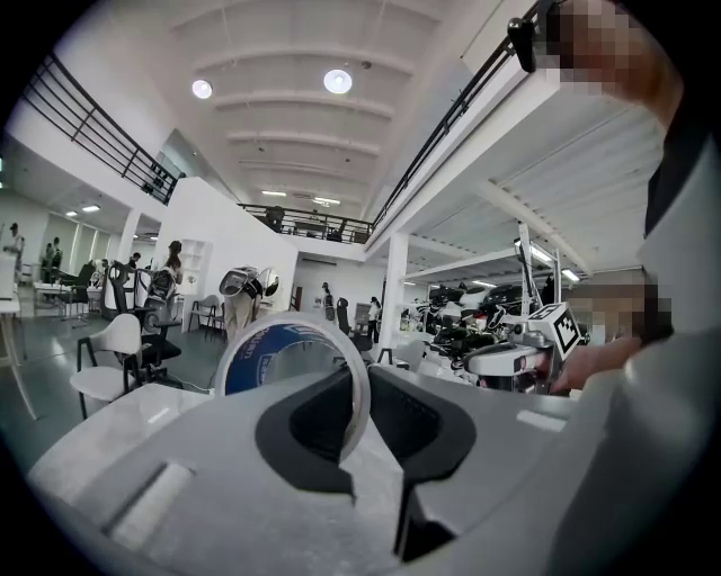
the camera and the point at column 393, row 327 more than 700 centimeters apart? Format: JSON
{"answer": false}

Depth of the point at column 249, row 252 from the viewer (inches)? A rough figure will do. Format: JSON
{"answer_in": 131}

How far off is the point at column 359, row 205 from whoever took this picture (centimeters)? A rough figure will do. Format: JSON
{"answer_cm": 839}

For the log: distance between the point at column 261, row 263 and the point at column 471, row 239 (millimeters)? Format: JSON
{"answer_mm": 4499}

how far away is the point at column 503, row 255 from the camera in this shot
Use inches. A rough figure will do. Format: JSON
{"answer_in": 37}

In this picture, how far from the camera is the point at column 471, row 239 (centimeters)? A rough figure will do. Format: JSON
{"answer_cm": 313}

